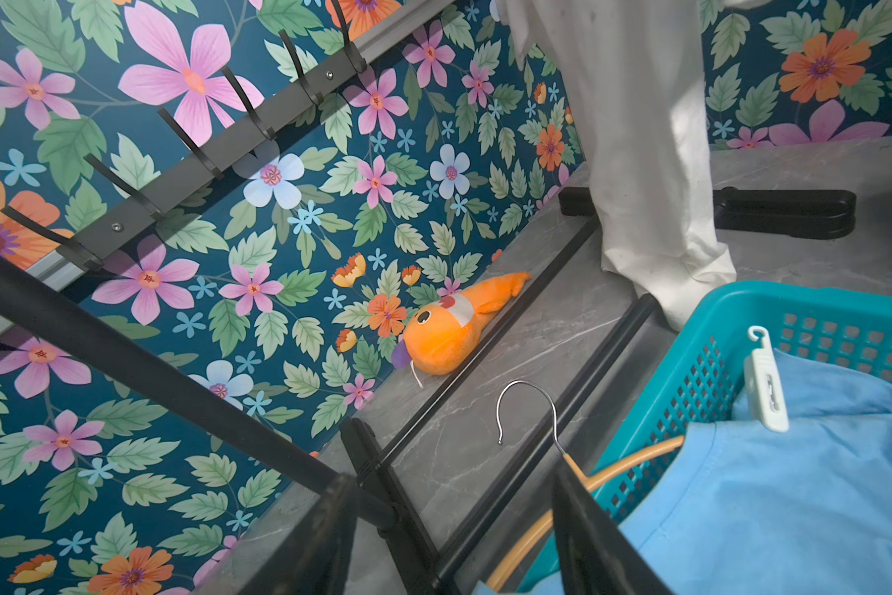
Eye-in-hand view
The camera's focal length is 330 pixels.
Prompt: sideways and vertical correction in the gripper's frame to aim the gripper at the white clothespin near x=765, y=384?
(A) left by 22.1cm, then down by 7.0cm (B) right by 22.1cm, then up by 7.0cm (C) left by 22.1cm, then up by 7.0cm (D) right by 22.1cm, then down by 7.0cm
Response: D

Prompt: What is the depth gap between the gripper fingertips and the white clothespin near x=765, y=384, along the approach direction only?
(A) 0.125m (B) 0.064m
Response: A

